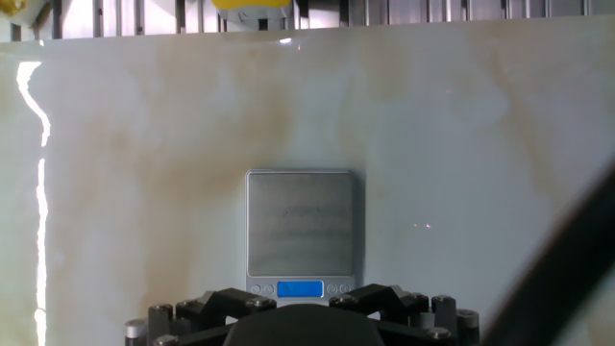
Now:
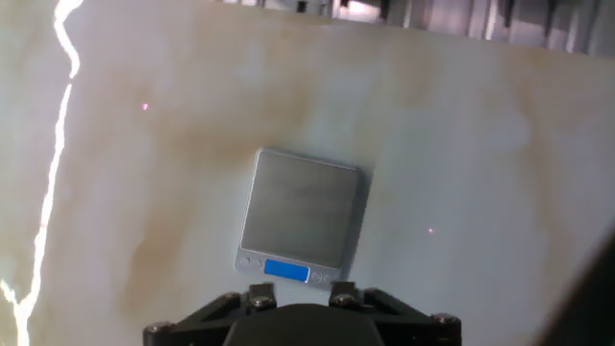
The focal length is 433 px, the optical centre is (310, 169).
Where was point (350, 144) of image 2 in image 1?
[337, 149]
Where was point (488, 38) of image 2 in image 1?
[449, 21]
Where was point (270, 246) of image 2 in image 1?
[278, 269]
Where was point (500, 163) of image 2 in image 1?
[488, 139]
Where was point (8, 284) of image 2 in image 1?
out of view
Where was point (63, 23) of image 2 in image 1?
[27, 88]
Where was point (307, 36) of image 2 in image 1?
[274, 51]
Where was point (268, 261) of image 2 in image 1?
[280, 284]
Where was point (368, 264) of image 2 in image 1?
[380, 266]
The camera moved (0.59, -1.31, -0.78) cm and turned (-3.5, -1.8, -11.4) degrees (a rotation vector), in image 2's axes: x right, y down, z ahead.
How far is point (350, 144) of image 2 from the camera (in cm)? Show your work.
Same point in image 1: (337, 149)
Lens distortion: small
Corrected for the turn = (337, 149) rotated by (3.5, 1.8, 11.4) degrees = (357, 130)
Shift in y = 130 - 144 = -14 px
Pixels from centre = 130 - 169 = -39 px
Depth = (focal length · move down - pixels from centre · move ahead) / shift = (433 · (-1.31) - (-39) · (-0.78)) / (-14) = (-567.23 - 30.42) / (-14) = -597.65 / (-14) = 42.7 cm
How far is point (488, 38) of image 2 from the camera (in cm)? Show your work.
Same point in image 1: (449, 21)
Lens distortion: small
Corrected for the turn = (449, 21) rotated by (3.5, 1.8, 11.4) degrees = (497, 22)
Shift in y = 22 - 38 = -16 px
Pixels from centre = 22 - 169 = -147 px
Depth = (focal length · move down - pixels from centre · move ahead) / shift = (433 · (-1.31) - (-147) · (-0.78)) / (-16) = (-567.23 - 114.66) / (-16) = -681.89 / (-16) = 42.6 cm
